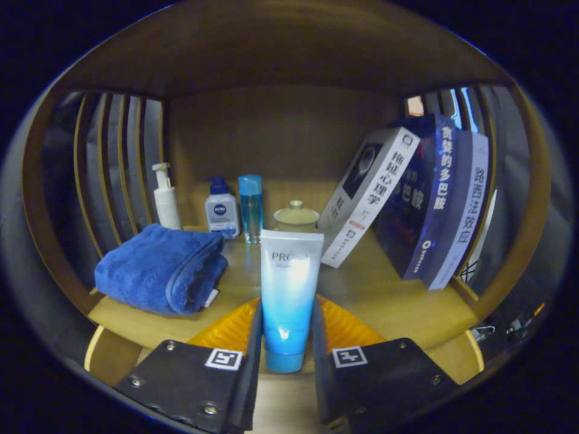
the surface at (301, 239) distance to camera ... 11 centimetres
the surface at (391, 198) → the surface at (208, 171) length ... 36 centimetres
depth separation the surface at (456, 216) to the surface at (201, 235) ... 9 centimetres
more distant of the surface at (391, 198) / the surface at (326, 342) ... the surface at (391, 198)
